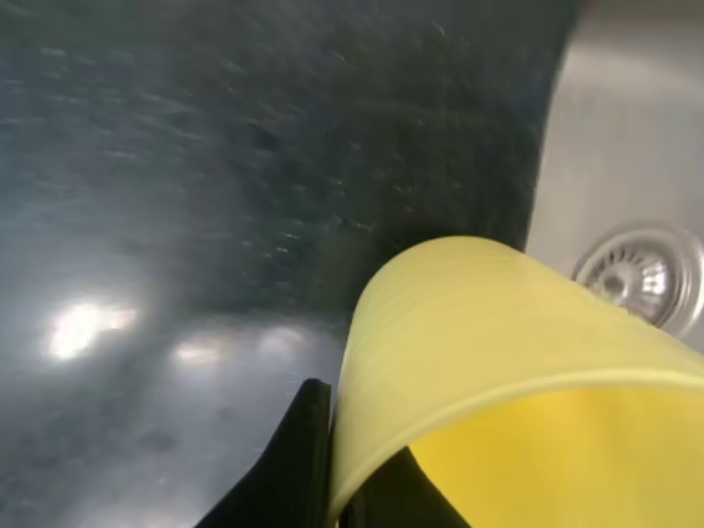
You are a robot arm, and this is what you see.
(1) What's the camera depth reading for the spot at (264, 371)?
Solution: 158 millimeters
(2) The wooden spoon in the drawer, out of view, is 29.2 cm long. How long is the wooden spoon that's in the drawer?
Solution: The wooden spoon is 29.2 cm long.
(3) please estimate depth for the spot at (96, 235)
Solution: 139 millimeters
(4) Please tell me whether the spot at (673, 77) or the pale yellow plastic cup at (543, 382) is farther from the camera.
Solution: the spot at (673, 77)
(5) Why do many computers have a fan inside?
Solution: The fan moves air through the computer to keep its parts from overheating.
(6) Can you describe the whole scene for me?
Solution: The view looks down on a dark, glossy counter with light reflecting off its surface. A yellow cup with its open end toward the camera is held by black gripper fingers at the bottom. On the right is part of a stainless steel sink with a round drain.
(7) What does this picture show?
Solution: A pale yellow cup is held by a dark gripper over a dark, shiny countertop beside a metal sink.
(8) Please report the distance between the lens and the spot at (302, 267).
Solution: 154 millimeters
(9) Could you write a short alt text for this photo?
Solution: A gripper holding a yellow cup above a dark counter next to a sink.
